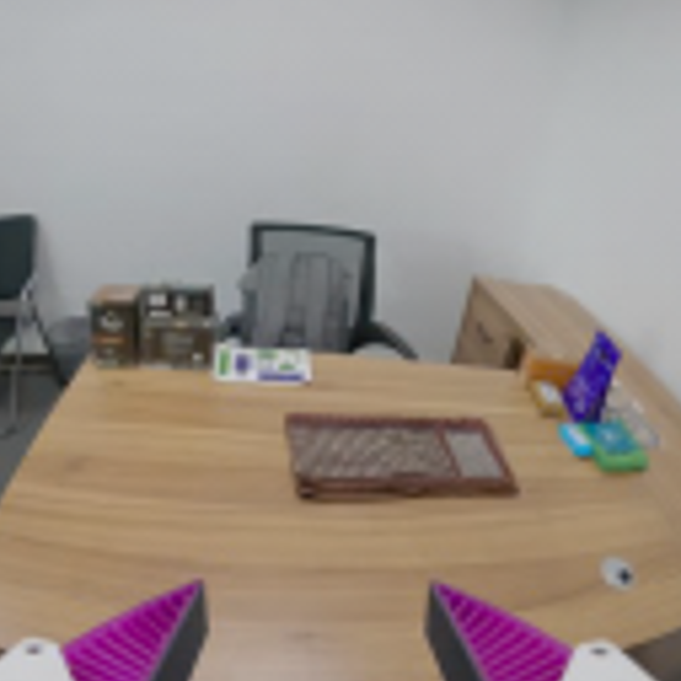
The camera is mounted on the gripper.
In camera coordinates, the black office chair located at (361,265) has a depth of 153.5 centimetres.
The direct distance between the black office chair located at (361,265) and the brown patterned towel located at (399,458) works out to 92.2 centimetres.
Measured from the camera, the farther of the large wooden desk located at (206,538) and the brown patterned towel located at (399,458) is the brown patterned towel.
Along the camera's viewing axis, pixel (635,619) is 47.8 centimetres out.
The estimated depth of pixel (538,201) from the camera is 203.4 centimetres.
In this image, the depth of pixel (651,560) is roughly 58.2 centimetres.
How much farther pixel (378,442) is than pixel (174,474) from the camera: 11.4 centimetres.
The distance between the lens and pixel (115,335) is 83.2 centimetres.
